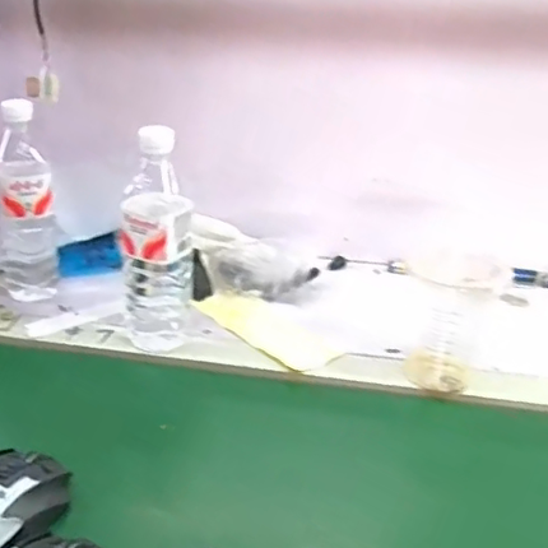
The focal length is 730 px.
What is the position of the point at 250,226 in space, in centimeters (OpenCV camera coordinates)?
(-3.3, -6.4, 99.3)

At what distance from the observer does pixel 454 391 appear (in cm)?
73.7

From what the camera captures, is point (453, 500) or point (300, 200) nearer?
point (453, 500)

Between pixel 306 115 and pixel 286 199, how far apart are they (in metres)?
0.112

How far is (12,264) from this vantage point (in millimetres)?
809

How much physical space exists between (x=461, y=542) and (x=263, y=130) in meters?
0.540

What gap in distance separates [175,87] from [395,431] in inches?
19.51

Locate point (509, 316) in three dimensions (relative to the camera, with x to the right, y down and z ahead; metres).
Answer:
(0.273, 0.050, 0.888)

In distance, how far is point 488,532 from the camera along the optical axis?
77.9cm

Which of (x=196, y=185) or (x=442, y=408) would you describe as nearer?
(x=442, y=408)

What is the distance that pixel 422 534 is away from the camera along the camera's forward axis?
0.783 meters

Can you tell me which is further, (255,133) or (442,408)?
(255,133)

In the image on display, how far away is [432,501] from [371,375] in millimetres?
160

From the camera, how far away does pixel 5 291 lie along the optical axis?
84.1 cm

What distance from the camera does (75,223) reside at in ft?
3.118

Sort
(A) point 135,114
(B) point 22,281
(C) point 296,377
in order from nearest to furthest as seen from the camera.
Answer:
(C) point 296,377 < (B) point 22,281 < (A) point 135,114

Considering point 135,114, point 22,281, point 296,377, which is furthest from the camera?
point 135,114

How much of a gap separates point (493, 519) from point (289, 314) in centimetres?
30.5

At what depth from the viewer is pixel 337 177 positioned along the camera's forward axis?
3.263ft

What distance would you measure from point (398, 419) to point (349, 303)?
0.147m

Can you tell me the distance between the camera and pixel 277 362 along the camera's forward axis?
0.763m

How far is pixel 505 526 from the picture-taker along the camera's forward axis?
0.778 metres

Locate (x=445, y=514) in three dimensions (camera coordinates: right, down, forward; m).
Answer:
(0.180, 0.253, 0.787)
